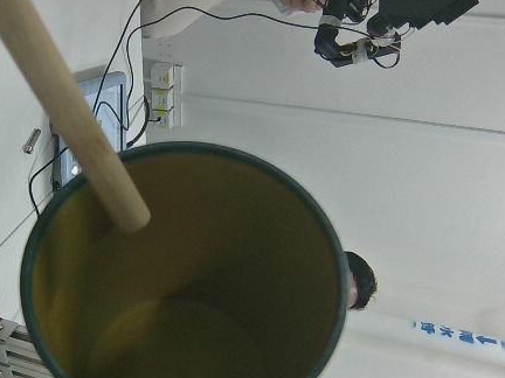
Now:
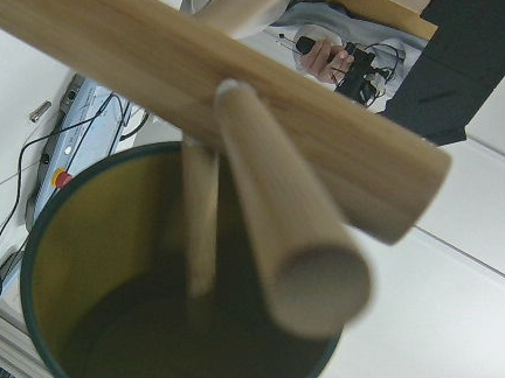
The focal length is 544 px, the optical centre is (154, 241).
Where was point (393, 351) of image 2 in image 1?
[499, 265]
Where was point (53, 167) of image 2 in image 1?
hidden
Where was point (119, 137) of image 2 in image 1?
[125, 143]
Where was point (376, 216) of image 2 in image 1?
moved
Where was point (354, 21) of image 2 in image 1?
out of view
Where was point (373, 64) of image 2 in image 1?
out of view
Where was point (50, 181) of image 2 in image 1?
hidden
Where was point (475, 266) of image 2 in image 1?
out of view
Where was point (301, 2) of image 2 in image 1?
out of view
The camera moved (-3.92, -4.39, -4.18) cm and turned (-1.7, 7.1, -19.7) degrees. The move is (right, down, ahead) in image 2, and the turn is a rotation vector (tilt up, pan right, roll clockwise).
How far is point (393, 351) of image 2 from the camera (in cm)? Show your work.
Same point in image 1: (499, 265)
Lens distortion: small
Without the rotation = (499, 265) rotated by (1.7, -7.1, 19.7) degrees = (388, 344)
Disparity in y = 344 − 351 = -7 px, too small to triangulate
Estimated depth ≈ 265.6 cm
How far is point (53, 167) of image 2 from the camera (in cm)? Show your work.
Same point in image 1: hidden, so can't triangulate
Estimated depth ≈ 85.8 cm
